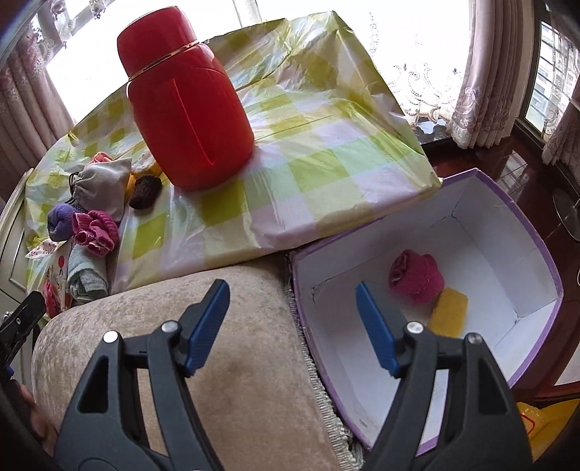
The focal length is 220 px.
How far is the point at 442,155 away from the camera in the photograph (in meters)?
1.06

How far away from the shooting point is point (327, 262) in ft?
0.87

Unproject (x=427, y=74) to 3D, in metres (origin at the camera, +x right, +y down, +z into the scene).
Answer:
(0.641, -0.723, 0.740)

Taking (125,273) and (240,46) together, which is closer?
(125,273)

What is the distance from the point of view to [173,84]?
0.498ft

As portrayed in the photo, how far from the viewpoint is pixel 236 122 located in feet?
0.77

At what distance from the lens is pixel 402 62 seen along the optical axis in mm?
679

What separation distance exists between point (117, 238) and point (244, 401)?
276 millimetres

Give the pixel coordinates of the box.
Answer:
(500, 203)

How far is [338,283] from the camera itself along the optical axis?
306mm

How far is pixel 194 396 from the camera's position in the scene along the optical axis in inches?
3.49

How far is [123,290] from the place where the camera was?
20.4 centimetres

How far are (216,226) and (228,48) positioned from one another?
556mm

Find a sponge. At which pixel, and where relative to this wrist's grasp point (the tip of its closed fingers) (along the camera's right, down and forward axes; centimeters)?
[449, 312], offset (20.4, 7.7, 9.4)

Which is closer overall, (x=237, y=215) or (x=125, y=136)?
(x=237, y=215)

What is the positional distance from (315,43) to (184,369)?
0.45 metres

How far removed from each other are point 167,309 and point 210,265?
0.07m

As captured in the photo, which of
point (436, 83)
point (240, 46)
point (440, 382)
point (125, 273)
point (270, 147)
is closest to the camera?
point (440, 382)

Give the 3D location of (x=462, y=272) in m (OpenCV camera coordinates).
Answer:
(0.266, 0.074, 0.271)
